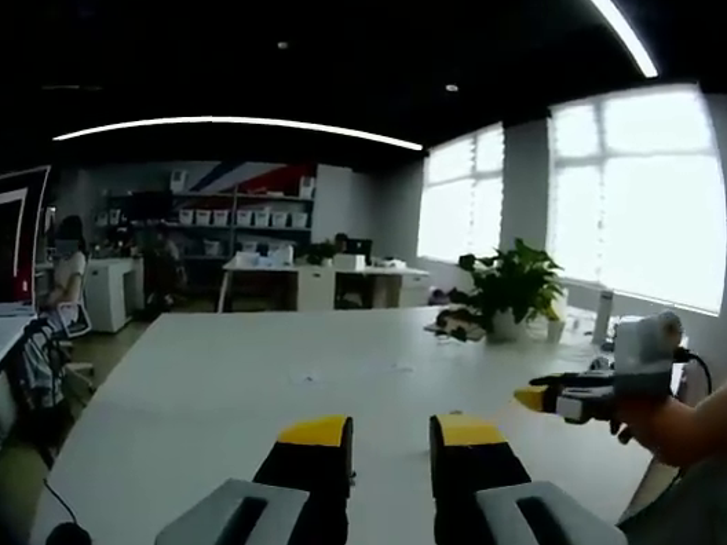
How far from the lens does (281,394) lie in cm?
50.8

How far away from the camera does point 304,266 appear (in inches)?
113.88

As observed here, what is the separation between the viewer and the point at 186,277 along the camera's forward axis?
153.54 inches

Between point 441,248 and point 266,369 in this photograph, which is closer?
point 266,369

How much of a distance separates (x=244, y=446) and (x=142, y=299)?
3148 mm

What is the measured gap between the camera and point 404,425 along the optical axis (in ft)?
1.403

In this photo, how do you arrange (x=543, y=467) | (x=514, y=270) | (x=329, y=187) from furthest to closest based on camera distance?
(x=329, y=187)
(x=514, y=270)
(x=543, y=467)

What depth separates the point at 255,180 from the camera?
4472 mm

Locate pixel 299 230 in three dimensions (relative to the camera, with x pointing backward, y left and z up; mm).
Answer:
(-4707, 1061, 697)

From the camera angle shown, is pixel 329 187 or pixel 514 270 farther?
pixel 329 187

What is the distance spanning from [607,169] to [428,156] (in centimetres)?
295.2

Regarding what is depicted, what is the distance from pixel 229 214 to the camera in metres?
4.259

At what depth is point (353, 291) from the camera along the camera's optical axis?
3.556m

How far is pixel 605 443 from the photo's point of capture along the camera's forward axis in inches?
11.68

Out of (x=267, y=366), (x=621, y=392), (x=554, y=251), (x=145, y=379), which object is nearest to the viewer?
(x=621, y=392)

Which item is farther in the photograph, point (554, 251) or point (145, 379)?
point (554, 251)

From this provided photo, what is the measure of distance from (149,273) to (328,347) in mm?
3494

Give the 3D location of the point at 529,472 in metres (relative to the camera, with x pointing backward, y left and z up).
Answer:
(-0.283, -0.227, -0.278)

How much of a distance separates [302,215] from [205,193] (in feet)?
5.569

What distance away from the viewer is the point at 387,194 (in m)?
5.246

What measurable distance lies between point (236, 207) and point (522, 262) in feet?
14.510

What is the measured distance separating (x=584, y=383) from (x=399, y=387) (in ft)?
1.284

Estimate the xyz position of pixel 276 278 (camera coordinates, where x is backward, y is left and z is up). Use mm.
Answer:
(-3679, 1142, -73)
